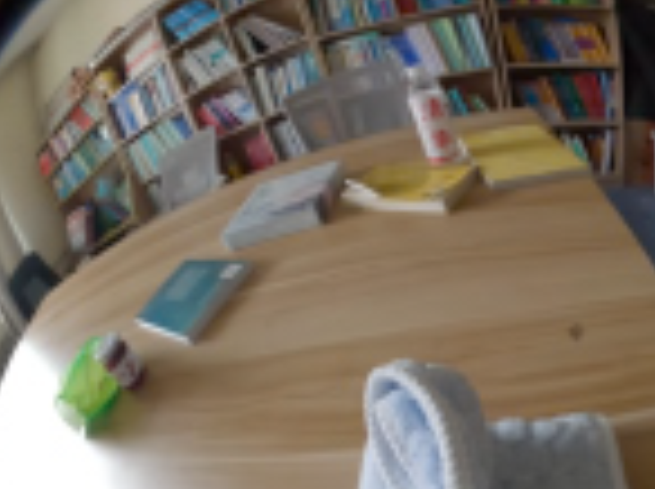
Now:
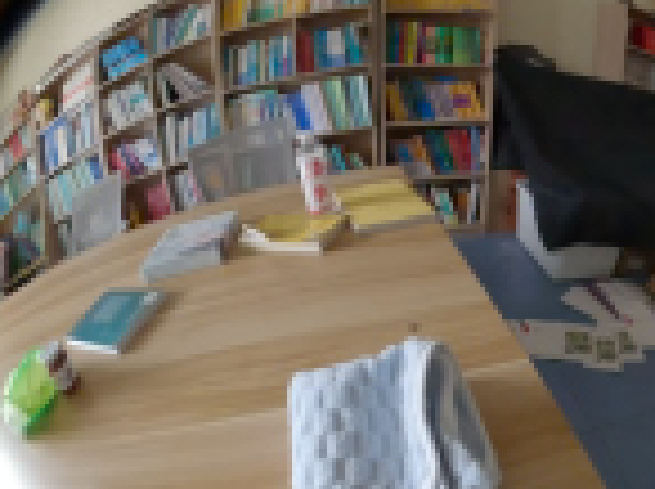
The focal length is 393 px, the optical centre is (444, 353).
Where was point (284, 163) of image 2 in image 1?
[398, 106]
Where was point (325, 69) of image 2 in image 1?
[429, 10]
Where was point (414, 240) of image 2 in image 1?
[565, 200]
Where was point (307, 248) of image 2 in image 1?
[428, 208]
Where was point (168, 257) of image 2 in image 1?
[255, 221]
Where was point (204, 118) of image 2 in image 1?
[299, 66]
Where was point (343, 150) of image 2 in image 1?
[462, 92]
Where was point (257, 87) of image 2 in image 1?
[356, 31]
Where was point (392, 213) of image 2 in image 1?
[532, 165]
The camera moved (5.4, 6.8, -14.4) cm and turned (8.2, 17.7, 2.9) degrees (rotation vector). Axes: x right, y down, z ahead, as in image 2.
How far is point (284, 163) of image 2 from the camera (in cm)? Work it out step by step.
Same point in image 1: (398, 106)
Lens distortion: too large to triangulate
Depth ≈ 145.1 cm
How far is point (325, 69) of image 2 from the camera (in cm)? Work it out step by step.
Same point in image 1: (429, 10)
Lens distortion: too large to triangulate
Depth ≈ 152.4 cm
